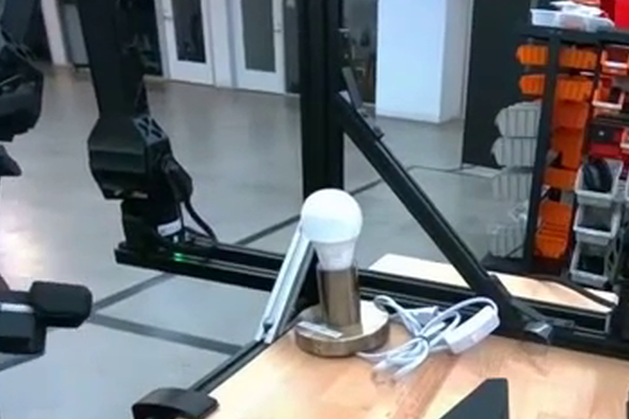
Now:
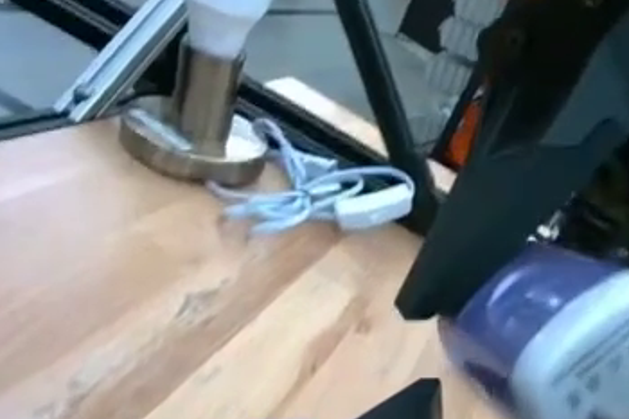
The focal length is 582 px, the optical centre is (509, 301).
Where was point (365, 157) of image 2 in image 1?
[457, 294]
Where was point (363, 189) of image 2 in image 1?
[461, 319]
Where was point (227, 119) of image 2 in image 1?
[357, 306]
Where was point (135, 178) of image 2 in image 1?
[314, 367]
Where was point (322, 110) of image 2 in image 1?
[415, 272]
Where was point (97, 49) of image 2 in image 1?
[269, 291]
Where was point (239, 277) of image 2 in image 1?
[397, 409]
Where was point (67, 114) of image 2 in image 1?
[263, 340]
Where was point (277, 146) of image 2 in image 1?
[394, 311]
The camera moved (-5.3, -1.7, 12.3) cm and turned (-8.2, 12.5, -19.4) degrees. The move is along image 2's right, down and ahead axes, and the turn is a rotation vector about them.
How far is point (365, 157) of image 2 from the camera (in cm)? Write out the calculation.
Same point in image 1: (457, 294)
Lens distortion: small
Without the rotation = (457, 294) rotated by (8.2, -12.5, 19.4) degrees = (345, 169)
Shift in x = 345 - 365 = -20 px
Pixels from centre = 345 - 509 = -164 px
Depth = (focal length * move right - pixels from centre * move ahead) / shift = (582 * (-5.3) - (-164) * 12.3) / (-20) = (-3084.6 - (-2017.2)) / (-20) = -1067.4 / (-20) = 53.4 cm
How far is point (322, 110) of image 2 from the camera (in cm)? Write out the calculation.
Same point in image 1: (415, 272)
Lens distortion: small
Without the rotation = (415, 272) rotated by (8.2, -12.5, 19.4) degrees = (308, 129)
Shift in y = 129 - 110 = 19 px
Pixels from centre = 129 - 301 = -172 px
Depth = (focal length * move down - pixels from centre * move ahead) / shift = (582 * (-1.7) - (-172) * 12.3) / 19 = (-989.4 - (-2115.6)) / 19 = 1126.2 / 19 = 59.3 cm
